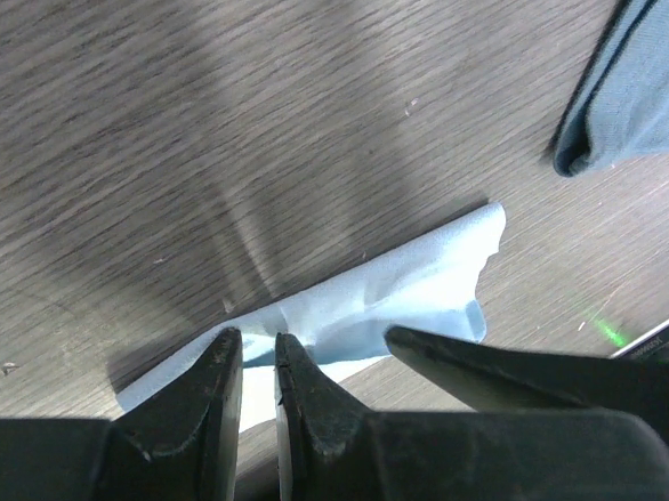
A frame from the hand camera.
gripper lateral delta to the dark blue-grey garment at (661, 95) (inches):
right: 5
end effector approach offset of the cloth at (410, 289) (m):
0.02
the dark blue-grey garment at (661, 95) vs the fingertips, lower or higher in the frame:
higher
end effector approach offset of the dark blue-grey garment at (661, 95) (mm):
66
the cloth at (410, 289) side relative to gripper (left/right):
right
